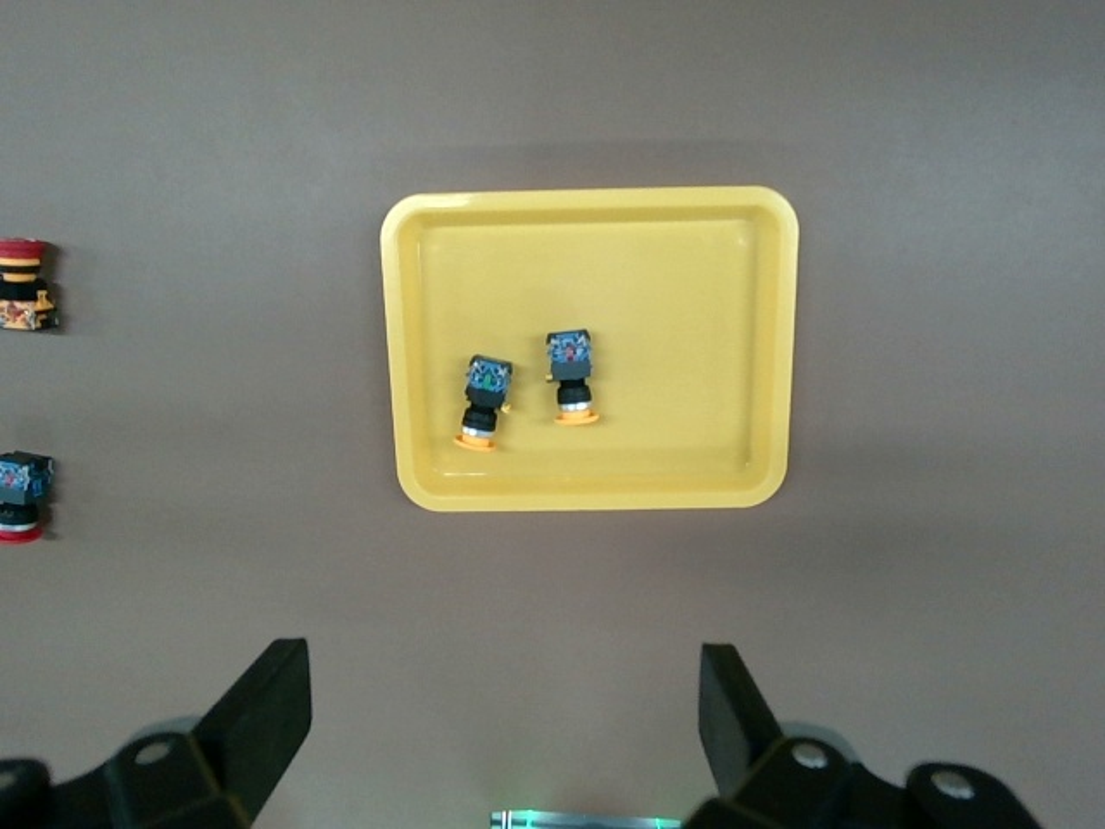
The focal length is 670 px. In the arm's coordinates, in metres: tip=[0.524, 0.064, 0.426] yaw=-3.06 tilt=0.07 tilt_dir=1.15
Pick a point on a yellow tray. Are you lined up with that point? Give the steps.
Yellow tray: at (691, 294)
Where the gripper would land: (556, 401)
Error right in the picture ≈ 0.114 m
Error up in the picture ≈ 0.087 m
Picture right, in the arm's axes = (cos(yaw), sin(yaw)) = (cos(-3.06), sin(-3.06)) = (-0.997, -0.082)
Picture up, in the arm's axes = (-sin(yaw), cos(yaw)) = (0.082, -0.997)
Move = error right · picture right + error up · picture up = 0.114 · (-0.997, -0.082) + 0.087 · (0.082, -0.997) = (-0.107, -0.096) m
New position = tip + move = (0.524, 0.064) + (-0.107, -0.096) = (0.417, -0.032) m
Length of the move = √((-0.107)² + (-0.096)²) = 0.144 m
Lined up (within 0.02 m)? 0.144 ≥ 0.02, so no
